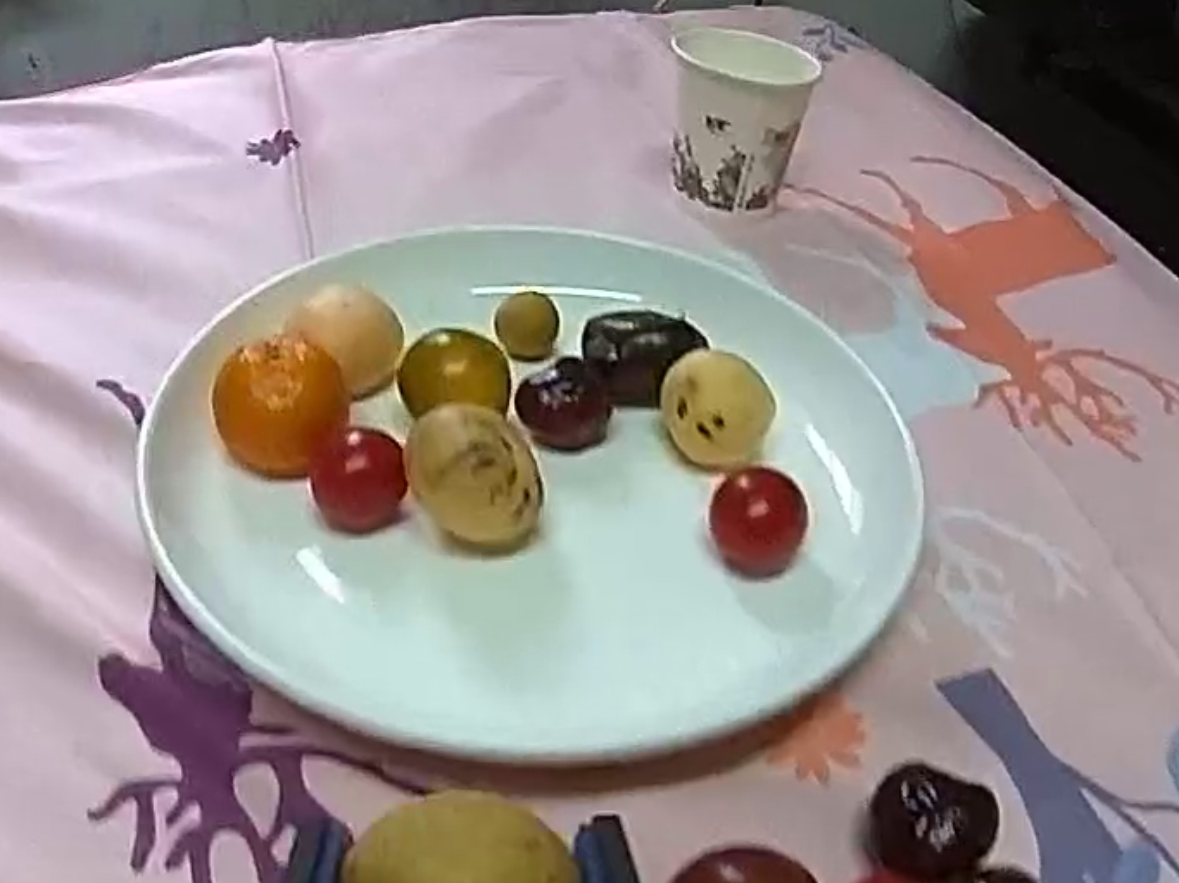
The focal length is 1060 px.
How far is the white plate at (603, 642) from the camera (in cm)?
33.4
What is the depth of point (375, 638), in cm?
31.2
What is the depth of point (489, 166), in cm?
52.0
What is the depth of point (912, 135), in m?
0.54
